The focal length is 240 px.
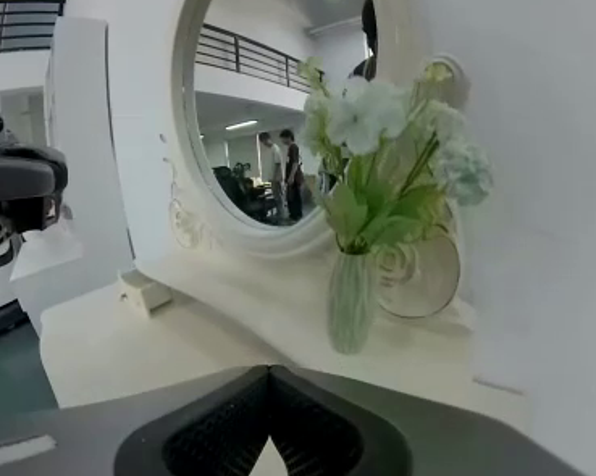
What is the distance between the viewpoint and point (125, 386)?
30.7cm

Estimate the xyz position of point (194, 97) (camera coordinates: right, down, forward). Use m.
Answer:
(-0.232, -0.327, 0.487)

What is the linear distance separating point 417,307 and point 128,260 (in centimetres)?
131.9

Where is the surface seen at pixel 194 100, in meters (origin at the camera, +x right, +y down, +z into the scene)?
(-0.233, -0.320, 0.490)

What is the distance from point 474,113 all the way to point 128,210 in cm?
127.8

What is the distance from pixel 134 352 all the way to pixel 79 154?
101.1cm

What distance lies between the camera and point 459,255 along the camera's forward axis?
0.26m

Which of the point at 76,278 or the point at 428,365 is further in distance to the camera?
the point at 76,278

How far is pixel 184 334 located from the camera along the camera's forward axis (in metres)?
0.44

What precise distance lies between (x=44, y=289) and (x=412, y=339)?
55.50 inches

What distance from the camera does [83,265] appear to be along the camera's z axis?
0.92 metres

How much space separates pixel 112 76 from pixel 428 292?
1371mm

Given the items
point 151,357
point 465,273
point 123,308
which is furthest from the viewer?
point 123,308

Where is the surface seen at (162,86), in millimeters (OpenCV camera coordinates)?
(-338, -392, 508)

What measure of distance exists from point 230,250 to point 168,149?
1.042 ft

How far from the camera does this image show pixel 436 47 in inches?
8.25

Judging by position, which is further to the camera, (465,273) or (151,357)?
(151,357)

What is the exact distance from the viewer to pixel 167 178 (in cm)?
61.4

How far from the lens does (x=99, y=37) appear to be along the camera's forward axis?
28.97 inches

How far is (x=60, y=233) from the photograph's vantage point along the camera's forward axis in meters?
0.83

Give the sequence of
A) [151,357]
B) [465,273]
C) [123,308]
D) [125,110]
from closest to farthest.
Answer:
[465,273] < [151,357] < [123,308] < [125,110]

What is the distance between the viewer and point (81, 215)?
2.913 ft

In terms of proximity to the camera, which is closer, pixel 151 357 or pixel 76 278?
pixel 151 357
